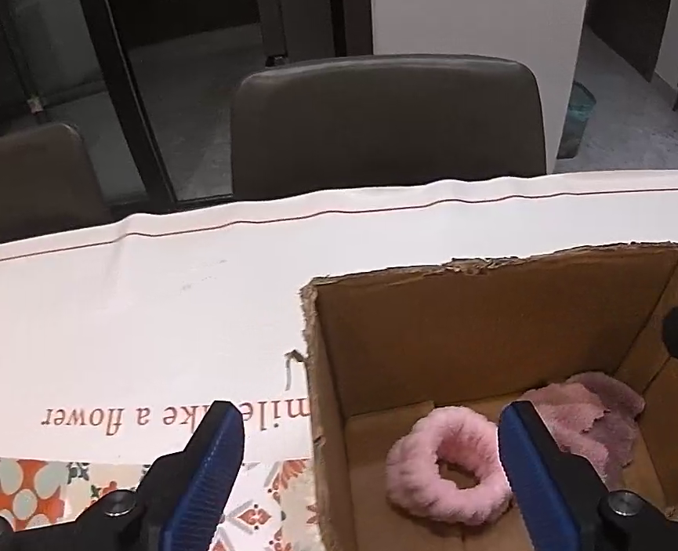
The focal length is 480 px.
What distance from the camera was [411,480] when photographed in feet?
0.822

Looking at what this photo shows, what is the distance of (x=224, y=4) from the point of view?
2.745m

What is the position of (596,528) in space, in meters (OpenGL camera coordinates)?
(0.045, -0.045, -0.069)

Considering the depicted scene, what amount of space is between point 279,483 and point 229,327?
152mm

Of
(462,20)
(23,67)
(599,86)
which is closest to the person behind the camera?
(462,20)

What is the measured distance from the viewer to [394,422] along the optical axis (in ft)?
1.090

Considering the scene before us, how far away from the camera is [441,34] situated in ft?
3.736

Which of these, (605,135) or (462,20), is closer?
(462,20)

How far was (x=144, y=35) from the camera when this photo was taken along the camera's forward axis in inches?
111.88

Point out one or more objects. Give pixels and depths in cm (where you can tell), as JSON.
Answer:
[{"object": "mauve fuzzy cloth", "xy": [600, 420], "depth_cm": 29.2}, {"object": "open cardboard box", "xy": [346, 491]}, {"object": "pink fluffy ring", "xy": [447, 479]}]

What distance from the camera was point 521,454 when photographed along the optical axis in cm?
9.8

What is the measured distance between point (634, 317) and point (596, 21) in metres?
3.396

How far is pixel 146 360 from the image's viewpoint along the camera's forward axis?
400 mm

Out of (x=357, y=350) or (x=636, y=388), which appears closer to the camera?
(x=357, y=350)

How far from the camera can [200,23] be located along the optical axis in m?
2.830

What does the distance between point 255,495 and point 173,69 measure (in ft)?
9.339

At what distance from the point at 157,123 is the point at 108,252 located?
1.913 meters

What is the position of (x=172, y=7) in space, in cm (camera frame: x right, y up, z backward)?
(-112.9, 177.8, -272.0)
